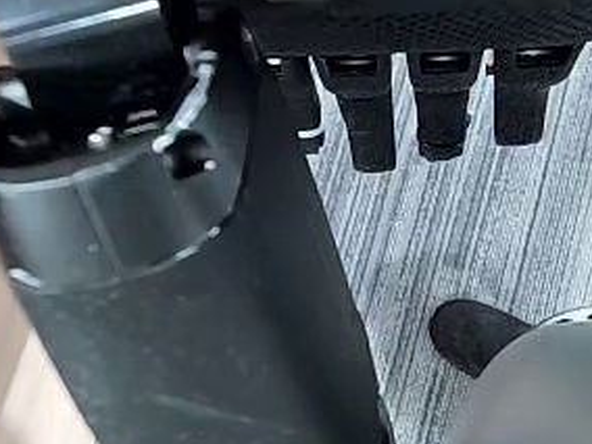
From where the picture was taken, the surface at (224, 417) is about 0.072 metres away.
Looking at the surface at (449, 297) and the surface at (401, 19), the one further back is the surface at (449, 297).
In this image, the depth of the surface at (347, 194) is roughly 0.620 metres.
Of the surface at (463, 261) and the surface at (163, 370), the lower depth value goes to the surface at (163, 370).
